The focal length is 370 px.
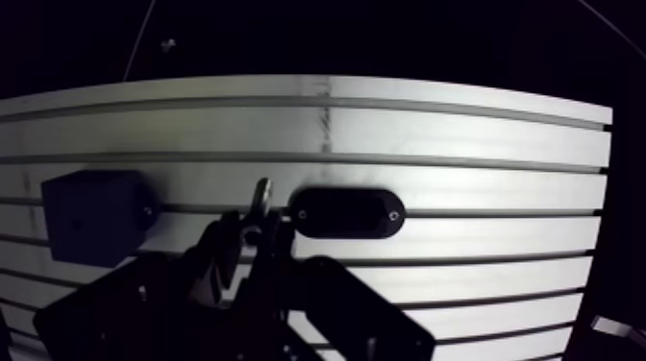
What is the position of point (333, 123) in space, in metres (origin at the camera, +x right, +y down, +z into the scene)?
(0.012, -0.059, 0.322)

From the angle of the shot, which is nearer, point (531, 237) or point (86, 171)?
point (86, 171)

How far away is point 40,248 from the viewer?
1.138 ft

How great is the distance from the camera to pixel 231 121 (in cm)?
32.1

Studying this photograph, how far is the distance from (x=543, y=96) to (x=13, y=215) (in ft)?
2.027

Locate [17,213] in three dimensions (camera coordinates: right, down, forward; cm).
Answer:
(-36.8, 2.8, 33.7)

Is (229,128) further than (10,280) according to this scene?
No

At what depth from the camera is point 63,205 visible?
0.865 feet

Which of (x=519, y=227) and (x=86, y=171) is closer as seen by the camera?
(x=86, y=171)

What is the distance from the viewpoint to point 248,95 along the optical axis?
31.6 centimetres

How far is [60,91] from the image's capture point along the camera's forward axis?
31.0 centimetres

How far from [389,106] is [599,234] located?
30.6cm

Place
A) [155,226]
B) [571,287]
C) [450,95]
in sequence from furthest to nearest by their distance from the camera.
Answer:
1. [571,287]
2. [155,226]
3. [450,95]

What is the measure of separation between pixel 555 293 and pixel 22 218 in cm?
65.2

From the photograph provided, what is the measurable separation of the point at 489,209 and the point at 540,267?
102 millimetres

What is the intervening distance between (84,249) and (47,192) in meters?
0.062

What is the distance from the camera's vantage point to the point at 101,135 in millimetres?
321

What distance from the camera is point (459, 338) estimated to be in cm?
37.3

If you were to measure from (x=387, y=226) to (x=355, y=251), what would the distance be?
4.5 centimetres

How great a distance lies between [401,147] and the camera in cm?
32.6

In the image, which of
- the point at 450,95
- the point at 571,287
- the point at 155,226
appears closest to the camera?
the point at 450,95

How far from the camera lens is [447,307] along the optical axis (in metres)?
0.362

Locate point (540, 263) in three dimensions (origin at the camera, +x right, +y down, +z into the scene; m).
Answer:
(0.248, 0.082, 0.353)
